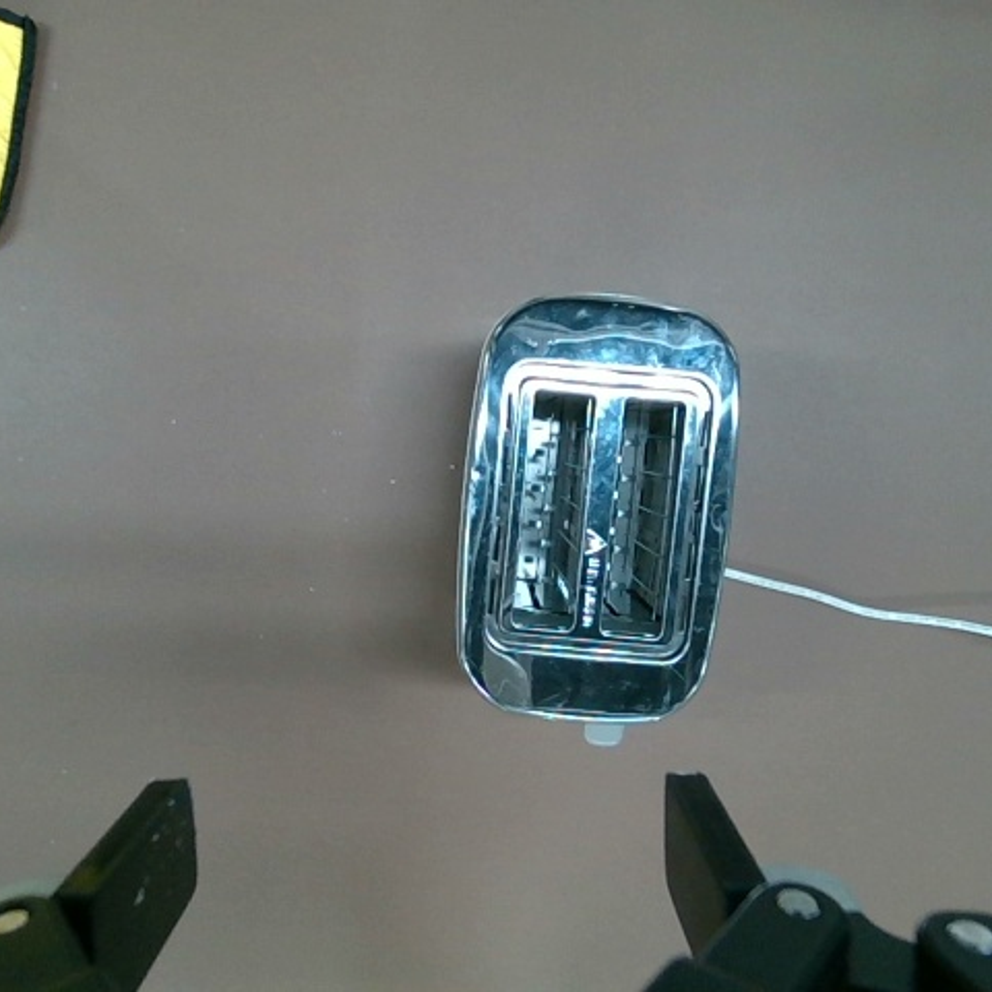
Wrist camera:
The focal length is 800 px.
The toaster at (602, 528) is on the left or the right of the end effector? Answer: right
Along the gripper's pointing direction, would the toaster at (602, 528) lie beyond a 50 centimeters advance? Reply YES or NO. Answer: NO
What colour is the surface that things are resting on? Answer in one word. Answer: Brown
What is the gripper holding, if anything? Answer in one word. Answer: Nothing
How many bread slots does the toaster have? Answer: The toaster has two bread slots.
